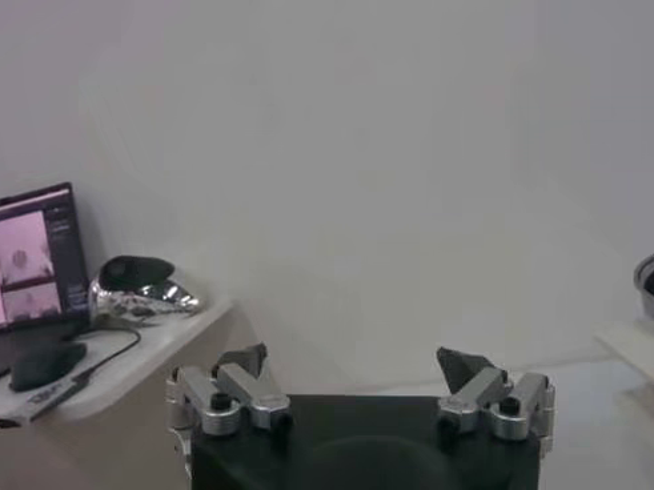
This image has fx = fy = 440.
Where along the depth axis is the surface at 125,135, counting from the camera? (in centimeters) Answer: The depth is 77.3 centimeters.
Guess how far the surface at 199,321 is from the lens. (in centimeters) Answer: 66.2 centimeters, roughly.
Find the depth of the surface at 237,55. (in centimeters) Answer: The depth is 70.6 centimeters.
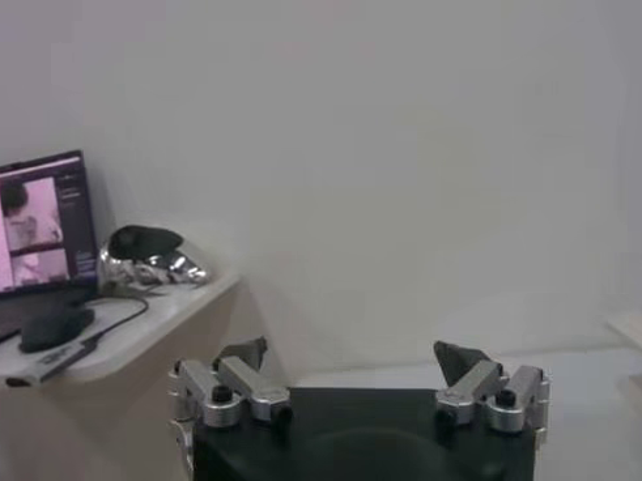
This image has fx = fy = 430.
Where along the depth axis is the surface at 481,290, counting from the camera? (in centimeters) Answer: The depth is 67.5 centimeters.
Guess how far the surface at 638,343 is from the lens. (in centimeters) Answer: 29.3 centimeters, roughly.
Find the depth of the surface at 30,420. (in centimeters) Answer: The depth is 97.0 centimeters.
